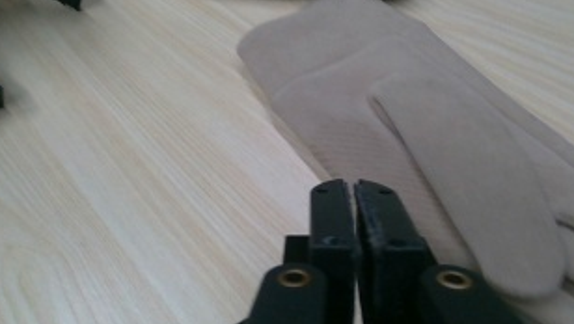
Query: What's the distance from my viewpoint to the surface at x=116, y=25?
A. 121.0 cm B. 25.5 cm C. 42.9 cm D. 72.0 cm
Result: B.
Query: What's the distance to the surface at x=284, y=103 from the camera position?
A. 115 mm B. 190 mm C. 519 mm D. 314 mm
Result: B.
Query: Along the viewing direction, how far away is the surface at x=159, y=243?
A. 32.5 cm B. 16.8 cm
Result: B.
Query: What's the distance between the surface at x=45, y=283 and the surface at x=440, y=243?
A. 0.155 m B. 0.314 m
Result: A.
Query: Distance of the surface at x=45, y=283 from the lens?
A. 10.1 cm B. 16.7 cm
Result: B.
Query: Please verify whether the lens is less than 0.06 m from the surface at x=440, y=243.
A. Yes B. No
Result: B.
